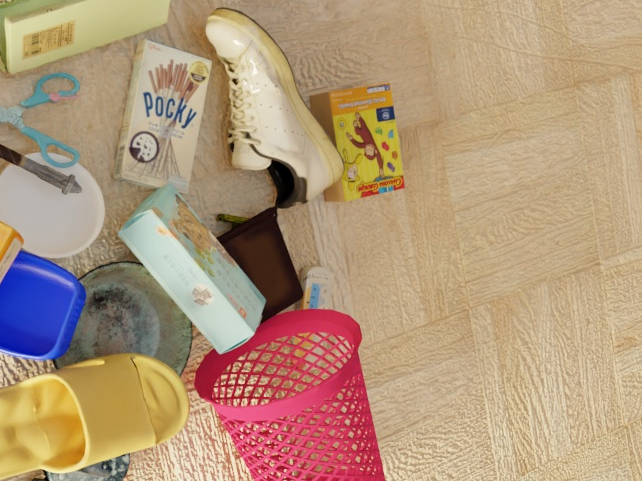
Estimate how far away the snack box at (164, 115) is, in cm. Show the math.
Edges: (175, 48), (149, 187)
Real size ≈ 15.1 cm
Size in pixels = √((175 − 149)² + (187 − 48)²) = 141 px
Focal length ≈ 920 px
Depth = focal length × real size / size in pixels = 920 × 15.1 / 141 = 98.5 cm
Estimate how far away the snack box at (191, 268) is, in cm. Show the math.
Edges: (141, 202), (252, 336)
Real size ≈ 18.2 cm
Size in pixels = √((252 − 141)² + (336 − 202)²) = 174 px
Depth = focal length × real size / size in pixels = 920 × 18.2 / 174 = 96.2 cm
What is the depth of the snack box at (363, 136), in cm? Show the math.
Edges: (349, 88), (366, 197)
Real size ≈ 13.0 cm
Size in pixels = √((366 − 349)² + (197 − 88)²) = 110 px
Depth = focal length × real size / size in pixels = 920 × 13.0 / 110 = 108.7 cm
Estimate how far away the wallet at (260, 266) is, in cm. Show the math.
Edges: (245, 220), (291, 306)
Real size ≈ 10.8 cm
Size in pixels = √((291 − 245)² + (306 − 220)²) = 98 px
Depth = focal length × real size / size in pixels = 920 × 10.8 / 98 = 101.4 cm
